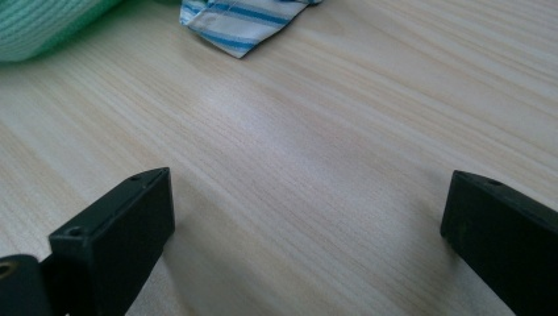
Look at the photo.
How far off is the point at (407, 156) from whoever took this picture in centimeters?
approx. 11.0cm

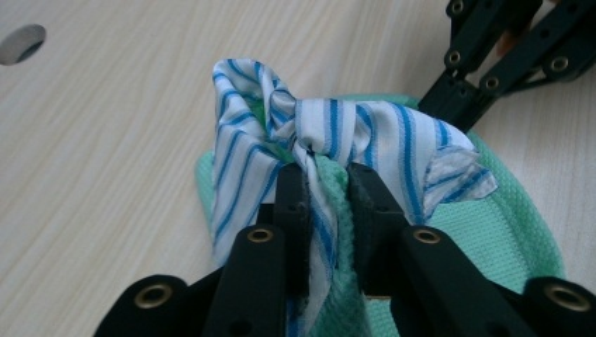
How far off is the point at (159, 252) from whoever took this picture in centimeters?
approx. 17.8cm

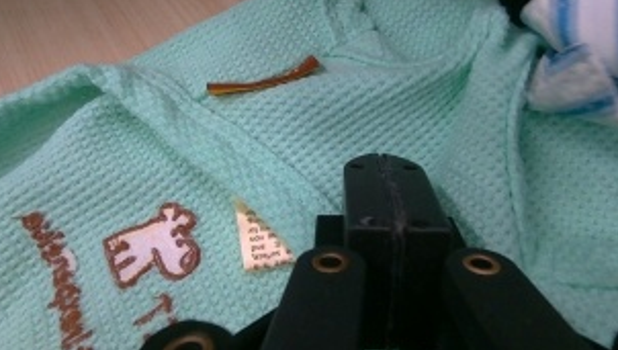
How far off is the point at (260, 39) from whoever took this picture in centimeters?
approx. 14.6cm

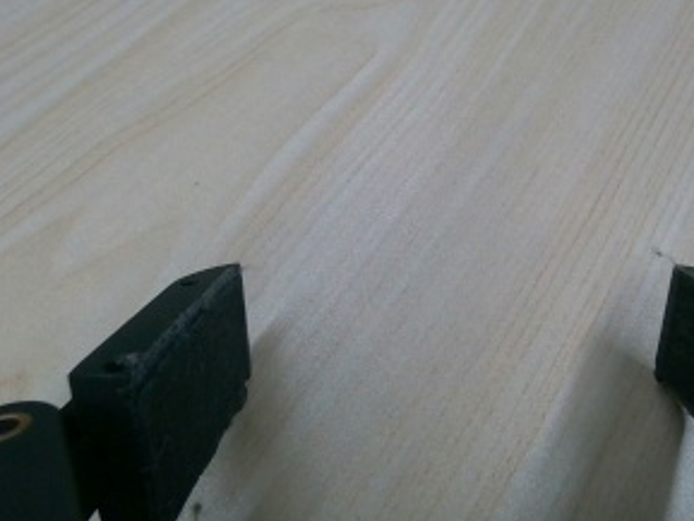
How far off is the point at (183, 351) from whoever took this picture in centimeters?
approx. 7.1cm

